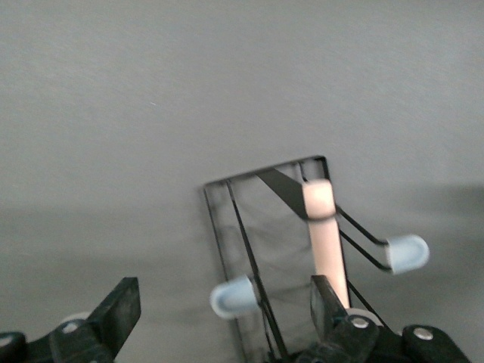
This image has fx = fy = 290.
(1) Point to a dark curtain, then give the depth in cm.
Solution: I can't answer that: there isn't a dark curtain in the photo.
(2) State the lateral offset of the rod at (326,235) with respect to the gripper tips. Round it. Answer in a sentence.
Solution: My estimate is 5 cm right.
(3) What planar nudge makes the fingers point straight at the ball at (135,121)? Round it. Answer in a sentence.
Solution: The camera can't see the ball from here.
